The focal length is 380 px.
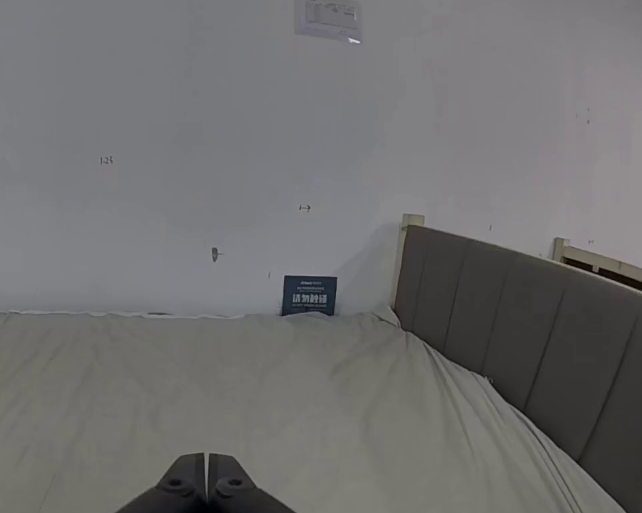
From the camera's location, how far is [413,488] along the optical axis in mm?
462

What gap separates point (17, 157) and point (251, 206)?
767 millimetres

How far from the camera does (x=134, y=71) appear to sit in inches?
37.85

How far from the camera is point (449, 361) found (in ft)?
2.77

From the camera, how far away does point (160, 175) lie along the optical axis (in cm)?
104.2

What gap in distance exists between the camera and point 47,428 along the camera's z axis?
43.2 centimetres

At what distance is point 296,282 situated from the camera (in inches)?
48.31

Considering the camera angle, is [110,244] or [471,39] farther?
[471,39]

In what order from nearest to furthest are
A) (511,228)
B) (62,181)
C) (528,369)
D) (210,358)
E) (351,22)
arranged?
(528,369) < (210,358) < (62,181) < (351,22) < (511,228)

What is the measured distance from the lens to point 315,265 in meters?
1.24

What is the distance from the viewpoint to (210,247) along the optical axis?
3.691ft

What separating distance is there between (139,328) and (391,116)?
1.03m

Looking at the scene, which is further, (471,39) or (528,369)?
(471,39)

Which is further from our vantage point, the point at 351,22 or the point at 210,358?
the point at 351,22

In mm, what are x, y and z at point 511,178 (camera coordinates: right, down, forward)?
(772, -312, 1415)

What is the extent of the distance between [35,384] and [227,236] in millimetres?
714

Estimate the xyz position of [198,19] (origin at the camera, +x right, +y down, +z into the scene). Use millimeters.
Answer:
(-326, -745, 992)

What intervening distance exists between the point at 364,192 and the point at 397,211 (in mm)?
138

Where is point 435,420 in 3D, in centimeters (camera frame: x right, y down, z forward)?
(21.7, 28.0, 62.4)

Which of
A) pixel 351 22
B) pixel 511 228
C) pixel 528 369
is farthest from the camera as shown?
pixel 511 228

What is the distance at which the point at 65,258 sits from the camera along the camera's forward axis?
98.6 cm

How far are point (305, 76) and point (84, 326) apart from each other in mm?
997

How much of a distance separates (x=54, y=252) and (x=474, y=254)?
1.19 m
